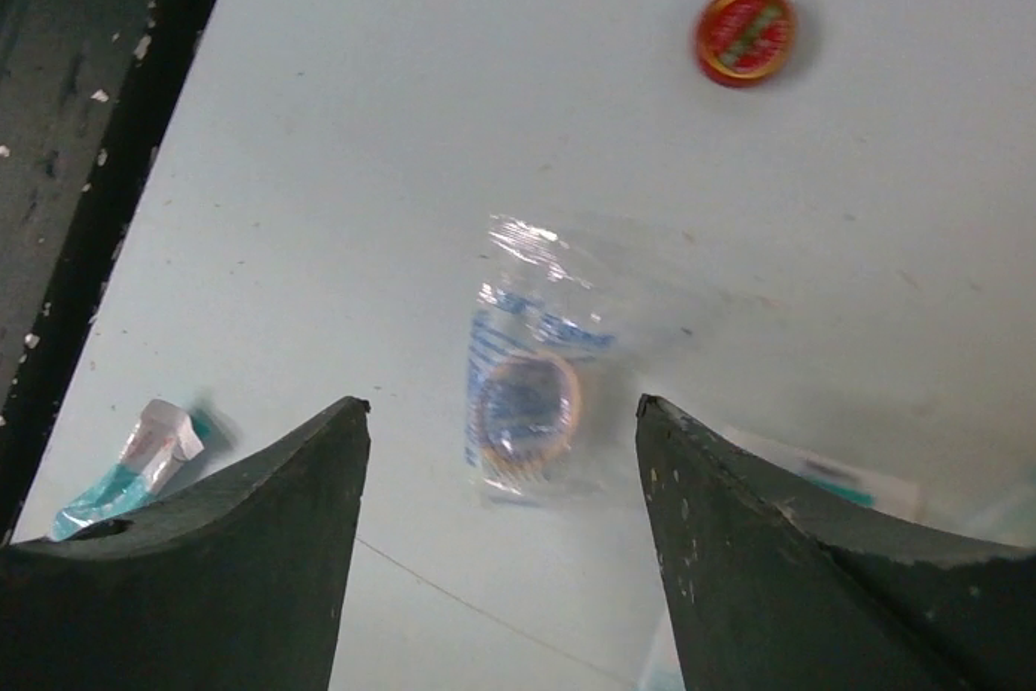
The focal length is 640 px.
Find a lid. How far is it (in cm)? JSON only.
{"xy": [744, 32], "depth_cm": 17.0}
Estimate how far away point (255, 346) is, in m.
0.205
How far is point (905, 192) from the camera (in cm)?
17.7
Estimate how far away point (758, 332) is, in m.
0.187
